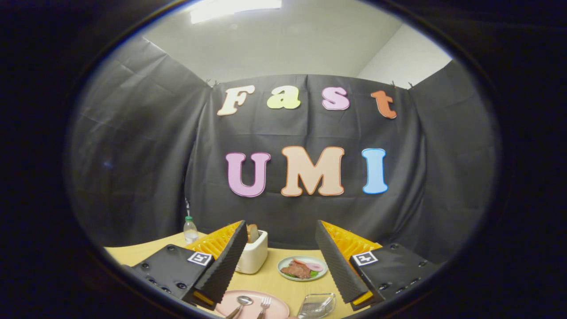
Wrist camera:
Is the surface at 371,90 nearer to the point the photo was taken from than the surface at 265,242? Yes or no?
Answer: No
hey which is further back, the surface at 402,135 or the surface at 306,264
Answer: surface at 402,135
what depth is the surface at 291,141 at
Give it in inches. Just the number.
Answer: 33.2
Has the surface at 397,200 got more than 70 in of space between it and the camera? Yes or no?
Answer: No
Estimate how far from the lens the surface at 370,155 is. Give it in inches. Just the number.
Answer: 29.7
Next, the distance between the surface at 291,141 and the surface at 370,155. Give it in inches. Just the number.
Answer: 19.0
